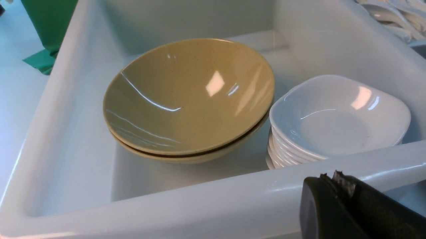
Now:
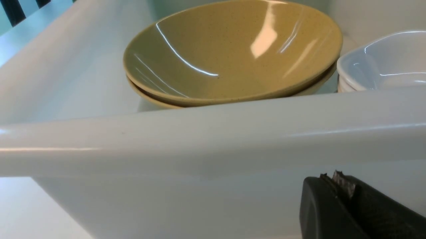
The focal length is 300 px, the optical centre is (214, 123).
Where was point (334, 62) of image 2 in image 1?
[268, 109]
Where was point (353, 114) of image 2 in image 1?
[267, 193]
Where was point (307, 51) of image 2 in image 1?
[250, 89]
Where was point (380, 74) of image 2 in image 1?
[300, 117]
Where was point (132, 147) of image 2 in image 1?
[138, 232]
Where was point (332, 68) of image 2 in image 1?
[268, 113]
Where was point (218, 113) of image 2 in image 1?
[188, 199]
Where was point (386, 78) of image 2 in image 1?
[305, 118]
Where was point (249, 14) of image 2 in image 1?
[201, 54]
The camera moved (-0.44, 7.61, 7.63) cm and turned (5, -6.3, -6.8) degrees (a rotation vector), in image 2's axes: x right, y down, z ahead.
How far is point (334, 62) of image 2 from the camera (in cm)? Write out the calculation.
Match in image 1: (268, 109)
Lens distortion: small
Without the rotation = (268, 109) rotated by (-5, 6.3, 6.8) degrees = (303, 144)
Parallax in y = 144 − 62 = 82 px
Pixels from centre = 144 − 123 = 21 px
Depth = (focal length × move down − pixels from centre × move ahead) / parallax = (300 × 7.61 − 21 × 7.63) / 82 = (2283 − 160.23) / 82 = 2122.77 / 82 = 25.9 cm
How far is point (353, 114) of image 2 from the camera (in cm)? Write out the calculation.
Match in image 1: (267, 193)
Lens distortion: small
Without the rotation = (267, 193) rotated by (-5, 6.3, 6.8) degrees = (293, 232)
Parallax in y = 232 − 114 = 118 px
Pixels from centre = 232 − 123 = 109 px
Depth = (focal length × move down − pixels from centre × move ahead) / parallax = (300 × 7.61 − 109 × 7.63) / 118 = (2283 − 831.67) / 118 = 1451.33 / 118 = 12.3 cm
